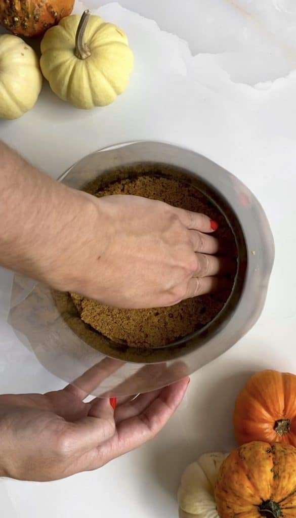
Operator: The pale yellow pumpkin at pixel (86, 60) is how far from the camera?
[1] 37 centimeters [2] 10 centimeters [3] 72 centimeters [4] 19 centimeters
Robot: 3
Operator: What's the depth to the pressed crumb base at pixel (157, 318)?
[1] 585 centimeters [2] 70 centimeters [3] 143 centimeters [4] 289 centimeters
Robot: 2
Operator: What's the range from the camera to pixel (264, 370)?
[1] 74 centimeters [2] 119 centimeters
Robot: 1
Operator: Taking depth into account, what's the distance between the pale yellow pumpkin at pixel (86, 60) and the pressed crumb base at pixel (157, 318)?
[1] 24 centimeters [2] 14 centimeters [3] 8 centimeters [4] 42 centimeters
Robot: 1
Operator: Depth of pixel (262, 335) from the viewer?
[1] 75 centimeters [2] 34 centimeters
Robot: 1
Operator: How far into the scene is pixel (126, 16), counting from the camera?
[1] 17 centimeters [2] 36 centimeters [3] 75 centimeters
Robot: 3
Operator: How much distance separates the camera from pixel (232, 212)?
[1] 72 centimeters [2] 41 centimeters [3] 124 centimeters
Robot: 1
